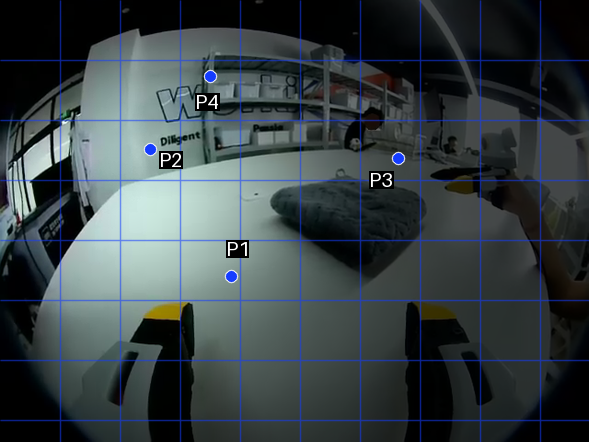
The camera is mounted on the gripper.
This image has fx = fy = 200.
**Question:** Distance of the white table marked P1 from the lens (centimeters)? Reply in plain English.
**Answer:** Seen from the camera, the white table marked P1 lies at a depth of 19.0 cm.

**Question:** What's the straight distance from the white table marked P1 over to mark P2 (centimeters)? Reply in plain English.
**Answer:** The Euclidean distance from the white table marked P1 to mark P2 measures 245.0 cm.

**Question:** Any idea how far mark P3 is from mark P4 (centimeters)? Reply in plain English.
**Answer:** Between mark P3 and mark P4, the distance is 180.4 cm.

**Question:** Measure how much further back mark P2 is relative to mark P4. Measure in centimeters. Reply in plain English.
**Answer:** From the camera, mark P2 is more distant than mark P4 by 35.6 cm.

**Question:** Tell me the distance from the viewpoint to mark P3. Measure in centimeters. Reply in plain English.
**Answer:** The estimated depth of mark P3 from the camera is 105.1 cm.

